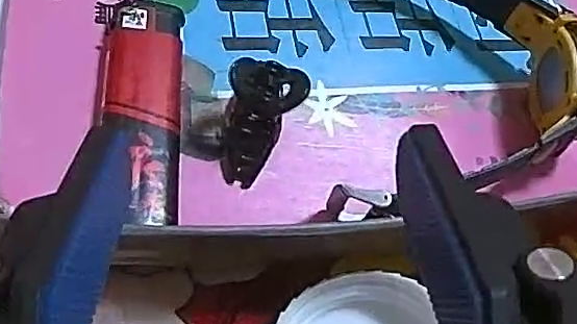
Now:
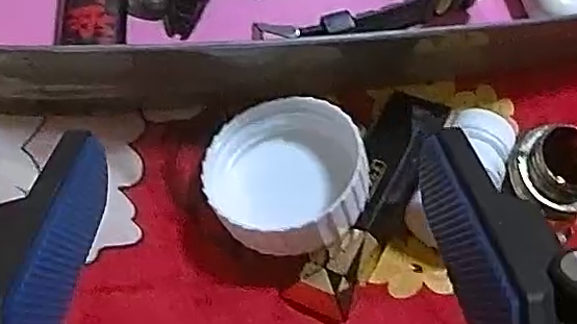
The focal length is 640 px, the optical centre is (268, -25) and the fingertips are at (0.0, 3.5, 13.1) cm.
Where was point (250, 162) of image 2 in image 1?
out of view
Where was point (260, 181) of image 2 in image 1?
out of view
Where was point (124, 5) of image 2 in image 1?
[175, 145]
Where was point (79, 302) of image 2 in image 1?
out of view
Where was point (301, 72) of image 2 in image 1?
[383, 241]
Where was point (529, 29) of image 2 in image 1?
out of view
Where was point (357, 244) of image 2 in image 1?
out of view
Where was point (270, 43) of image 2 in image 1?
[364, 225]
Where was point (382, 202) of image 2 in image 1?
out of view
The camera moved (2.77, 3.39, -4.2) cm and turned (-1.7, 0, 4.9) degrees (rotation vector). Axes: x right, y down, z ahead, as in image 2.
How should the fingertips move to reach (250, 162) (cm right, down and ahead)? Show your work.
Same point in image 1: out of view, so can't triangulate
Depth by eye ≈ 19.0 cm
Right of the camera ≈ -0.6 cm
Down from the camera ≈ 5.7 cm
Offset = (right, down, depth) - fingertips = (-0.6, 5.7, 19.0) - (0.0, 3.5, 13.1) = (-0.6, 2.2, 5.9) cm
Between the fingers? no
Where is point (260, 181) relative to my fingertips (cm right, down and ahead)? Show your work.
Same point in image 1: out of view, so can't triangulate
Depth by eye ≈ 18.3 cm
Right of the camera ≈ -0.2 cm
Down from the camera ≈ 6.1 cm
Offset = (right, down, depth) - fingertips = (-0.2, 6.1, 18.3) - (0.0, 3.5, 13.1) = (-0.2, 2.6, 5.2) cm
Between the fingers? no
